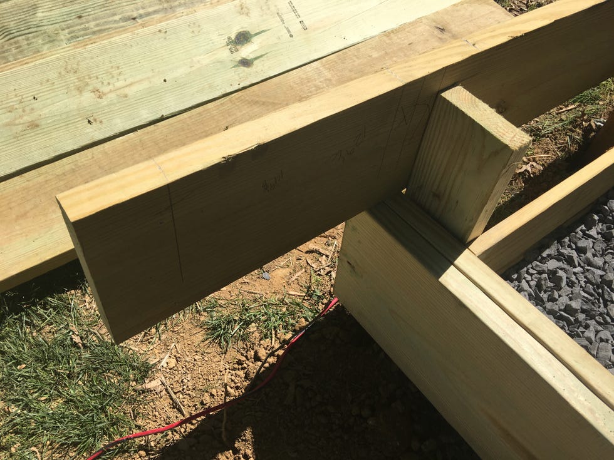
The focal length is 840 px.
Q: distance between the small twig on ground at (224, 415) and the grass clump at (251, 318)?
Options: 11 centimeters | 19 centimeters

19 centimeters

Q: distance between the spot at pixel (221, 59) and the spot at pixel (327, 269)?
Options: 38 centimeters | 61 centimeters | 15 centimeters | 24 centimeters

61 centimeters

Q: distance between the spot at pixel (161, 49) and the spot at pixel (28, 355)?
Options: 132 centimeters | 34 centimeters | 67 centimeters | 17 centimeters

67 centimeters

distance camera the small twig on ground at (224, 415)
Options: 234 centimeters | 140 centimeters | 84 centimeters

140 centimeters

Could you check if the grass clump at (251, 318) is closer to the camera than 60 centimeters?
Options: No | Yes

No

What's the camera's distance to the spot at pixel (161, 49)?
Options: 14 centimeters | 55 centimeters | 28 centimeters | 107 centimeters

107 centimeters

